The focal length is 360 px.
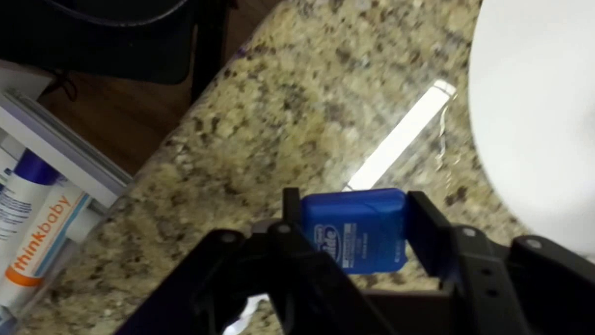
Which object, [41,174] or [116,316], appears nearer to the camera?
[116,316]

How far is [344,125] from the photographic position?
0.281 metres

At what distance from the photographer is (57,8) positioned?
13.57 inches

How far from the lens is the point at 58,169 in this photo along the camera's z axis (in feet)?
1.123

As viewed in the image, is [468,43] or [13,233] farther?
[13,233]

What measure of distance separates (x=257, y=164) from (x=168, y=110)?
0.821m

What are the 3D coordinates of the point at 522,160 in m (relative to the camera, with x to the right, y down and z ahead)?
(0.188, -0.006, 0.304)

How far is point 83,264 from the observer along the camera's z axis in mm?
279

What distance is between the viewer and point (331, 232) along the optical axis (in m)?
0.159

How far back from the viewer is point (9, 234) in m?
0.354

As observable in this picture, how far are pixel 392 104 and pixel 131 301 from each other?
10.17 inches

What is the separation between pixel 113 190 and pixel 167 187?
0.111 metres

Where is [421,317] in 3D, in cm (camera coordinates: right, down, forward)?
(3.0, 3.7, 8.8)

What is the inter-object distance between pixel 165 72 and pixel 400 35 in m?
0.241

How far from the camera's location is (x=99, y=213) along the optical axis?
0.374 meters

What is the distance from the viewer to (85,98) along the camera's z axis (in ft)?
3.282

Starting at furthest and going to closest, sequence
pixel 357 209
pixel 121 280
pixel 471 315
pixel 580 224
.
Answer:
pixel 580 224 → pixel 121 280 → pixel 357 209 → pixel 471 315

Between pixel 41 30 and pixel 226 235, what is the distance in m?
0.363

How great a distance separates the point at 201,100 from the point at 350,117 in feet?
0.378

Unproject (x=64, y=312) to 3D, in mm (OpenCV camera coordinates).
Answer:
(-185, 115, 282)

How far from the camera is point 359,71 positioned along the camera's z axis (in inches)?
10.89

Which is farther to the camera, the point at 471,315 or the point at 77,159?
the point at 77,159

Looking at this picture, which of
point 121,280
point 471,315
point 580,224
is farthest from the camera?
point 580,224
